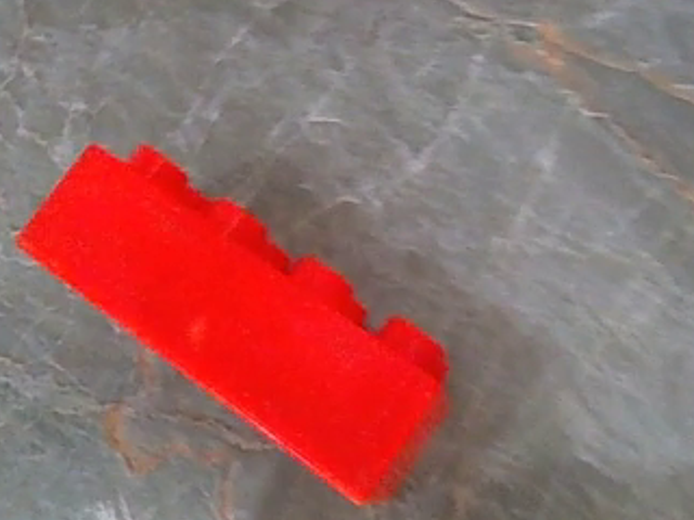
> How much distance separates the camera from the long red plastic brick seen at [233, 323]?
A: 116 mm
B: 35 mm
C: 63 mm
A
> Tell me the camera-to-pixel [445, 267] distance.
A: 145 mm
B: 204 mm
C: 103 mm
A
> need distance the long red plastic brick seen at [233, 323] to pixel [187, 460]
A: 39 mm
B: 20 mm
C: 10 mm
A
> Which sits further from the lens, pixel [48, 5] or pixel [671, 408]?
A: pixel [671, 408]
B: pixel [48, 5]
B
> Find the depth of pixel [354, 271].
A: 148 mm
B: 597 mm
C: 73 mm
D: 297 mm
A
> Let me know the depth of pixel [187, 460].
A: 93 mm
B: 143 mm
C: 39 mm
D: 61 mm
B
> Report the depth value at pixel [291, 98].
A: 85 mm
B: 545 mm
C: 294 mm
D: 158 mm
D
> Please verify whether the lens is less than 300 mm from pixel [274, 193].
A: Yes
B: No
A
